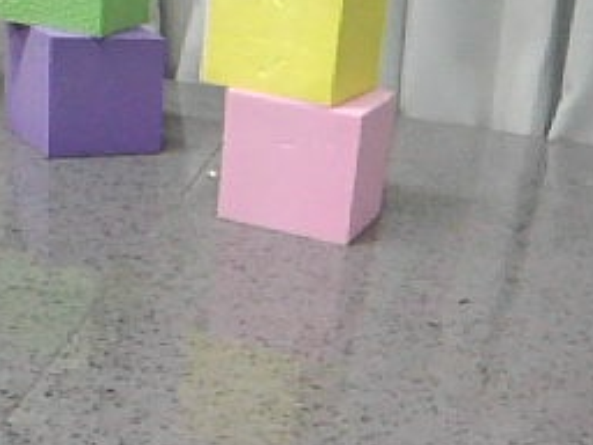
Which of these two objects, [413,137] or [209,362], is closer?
[209,362]

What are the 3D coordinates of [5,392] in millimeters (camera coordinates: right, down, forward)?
(-87, 51, 349)

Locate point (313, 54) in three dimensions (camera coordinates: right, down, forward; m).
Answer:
(0.008, -0.070, 0.491)

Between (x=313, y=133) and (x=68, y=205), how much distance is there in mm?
114

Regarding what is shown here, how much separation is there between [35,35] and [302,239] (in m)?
0.173

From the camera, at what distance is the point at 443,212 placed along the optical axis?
574 mm

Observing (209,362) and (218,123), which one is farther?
(218,123)

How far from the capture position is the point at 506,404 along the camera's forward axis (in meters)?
0.376

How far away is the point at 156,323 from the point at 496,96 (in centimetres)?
42.8

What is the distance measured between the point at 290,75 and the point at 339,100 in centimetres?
2.3

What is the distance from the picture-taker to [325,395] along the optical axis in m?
0.369

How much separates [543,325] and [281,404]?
5.27 inches

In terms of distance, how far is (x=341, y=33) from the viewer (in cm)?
48.8

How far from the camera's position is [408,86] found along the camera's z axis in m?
0.770

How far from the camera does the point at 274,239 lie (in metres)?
0.507

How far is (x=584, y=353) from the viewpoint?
0.424 meters

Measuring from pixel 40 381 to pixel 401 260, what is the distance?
0.191 metres

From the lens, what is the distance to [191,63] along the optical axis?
31.28 inches

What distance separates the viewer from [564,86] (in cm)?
76.0

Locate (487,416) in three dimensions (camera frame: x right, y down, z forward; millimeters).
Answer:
(62, 63, 366)
